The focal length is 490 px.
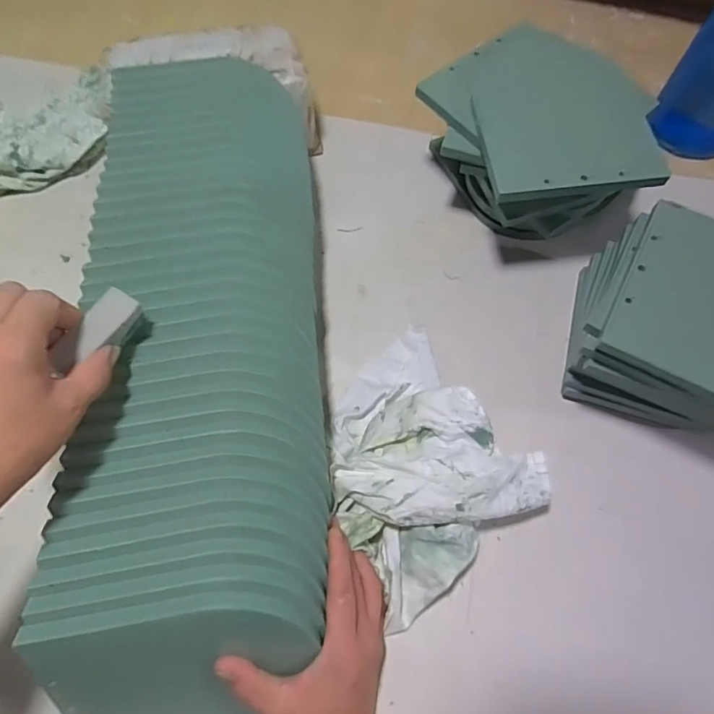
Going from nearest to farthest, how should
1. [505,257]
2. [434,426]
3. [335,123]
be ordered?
1. [434,426]
2. [505,257]
3. [335,123]

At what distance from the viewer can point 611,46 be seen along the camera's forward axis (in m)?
0.70

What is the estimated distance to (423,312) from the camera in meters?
0.51

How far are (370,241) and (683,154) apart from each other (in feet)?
1.29

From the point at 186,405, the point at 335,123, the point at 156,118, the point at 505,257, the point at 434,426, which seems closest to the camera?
the point at 186,405

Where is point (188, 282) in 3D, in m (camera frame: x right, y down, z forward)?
(-0.135, -0.059, 0.396)

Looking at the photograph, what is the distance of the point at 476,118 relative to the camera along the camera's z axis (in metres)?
0.45

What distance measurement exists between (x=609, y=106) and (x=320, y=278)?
1.042ft

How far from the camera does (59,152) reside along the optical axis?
1.831 feet

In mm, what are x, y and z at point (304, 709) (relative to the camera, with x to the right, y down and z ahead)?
(-34, 232, 325)

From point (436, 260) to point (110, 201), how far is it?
32.2cm

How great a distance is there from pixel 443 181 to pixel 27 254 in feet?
1.56

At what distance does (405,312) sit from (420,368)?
72 millimetres

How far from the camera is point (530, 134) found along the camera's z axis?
44.5 cm

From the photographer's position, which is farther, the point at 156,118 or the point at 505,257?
the point at 505,257

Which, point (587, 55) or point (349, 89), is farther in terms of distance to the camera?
point (349, 89)

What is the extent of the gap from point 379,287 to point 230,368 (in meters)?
0.21

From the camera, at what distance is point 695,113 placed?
1.830ft

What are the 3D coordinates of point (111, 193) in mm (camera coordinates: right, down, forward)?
(-208, -139, 419)

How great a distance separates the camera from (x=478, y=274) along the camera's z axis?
528 millimetres

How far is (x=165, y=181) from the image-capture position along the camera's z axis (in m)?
0.43

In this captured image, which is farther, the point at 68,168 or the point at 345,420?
the point at 68,168

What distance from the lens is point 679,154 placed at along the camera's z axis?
59.1 cm
